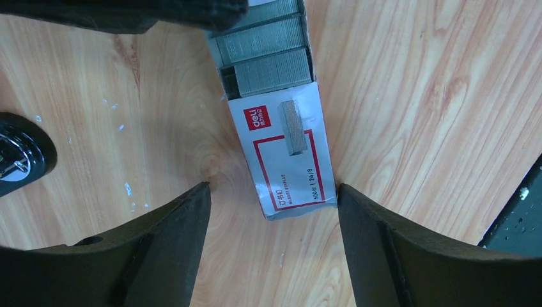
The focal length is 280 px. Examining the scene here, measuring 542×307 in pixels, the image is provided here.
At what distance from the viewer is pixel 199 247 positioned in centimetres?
12.6

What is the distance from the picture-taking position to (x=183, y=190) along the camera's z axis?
0.154 meters

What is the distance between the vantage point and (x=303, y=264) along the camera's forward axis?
0.593 ft

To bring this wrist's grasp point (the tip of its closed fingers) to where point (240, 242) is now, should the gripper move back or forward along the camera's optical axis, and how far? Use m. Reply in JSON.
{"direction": "forward", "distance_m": 0.023}

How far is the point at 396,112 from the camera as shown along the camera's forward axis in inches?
5.07

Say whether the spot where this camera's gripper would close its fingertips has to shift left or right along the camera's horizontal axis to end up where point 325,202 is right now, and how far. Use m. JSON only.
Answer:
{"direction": "right", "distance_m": 0.027}

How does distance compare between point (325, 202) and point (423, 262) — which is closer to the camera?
point (423, 262)

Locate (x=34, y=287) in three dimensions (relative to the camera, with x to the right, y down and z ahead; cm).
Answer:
(-3.9, 2.1, 4.4)

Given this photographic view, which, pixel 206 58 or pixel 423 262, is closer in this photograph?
pixel 423 262

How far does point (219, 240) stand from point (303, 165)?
81 mm

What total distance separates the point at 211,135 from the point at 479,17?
0.125 metres

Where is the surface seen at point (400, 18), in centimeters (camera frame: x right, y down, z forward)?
(5.0, -5.5, 11.0)

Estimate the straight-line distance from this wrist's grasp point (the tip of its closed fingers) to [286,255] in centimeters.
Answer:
5.4

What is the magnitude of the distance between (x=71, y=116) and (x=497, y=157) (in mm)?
213

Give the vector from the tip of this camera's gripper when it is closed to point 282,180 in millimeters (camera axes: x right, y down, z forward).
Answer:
(4, -6, -18)

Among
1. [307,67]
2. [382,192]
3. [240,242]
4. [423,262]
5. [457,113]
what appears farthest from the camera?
[240,242]

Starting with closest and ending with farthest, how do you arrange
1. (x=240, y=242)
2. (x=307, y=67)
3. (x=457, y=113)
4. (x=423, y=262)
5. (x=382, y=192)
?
(x=423, y=262) → (x=307, y=67) → (x=457, y=113) → (x=382, y=192) → (x=240, y=242)

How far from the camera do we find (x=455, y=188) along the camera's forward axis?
0.149 m

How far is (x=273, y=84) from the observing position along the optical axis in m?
0.108

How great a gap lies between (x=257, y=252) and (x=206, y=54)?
12.2 cm

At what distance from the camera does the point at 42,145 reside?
0.136 metres

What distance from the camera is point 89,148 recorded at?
142mm

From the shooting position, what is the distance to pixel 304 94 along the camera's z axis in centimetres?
11.0

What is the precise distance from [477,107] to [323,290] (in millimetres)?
147

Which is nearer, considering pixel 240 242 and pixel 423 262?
pixel 423 262

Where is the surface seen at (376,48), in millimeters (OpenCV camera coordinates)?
(42, -45, 116)

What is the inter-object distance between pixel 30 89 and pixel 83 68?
0.030m
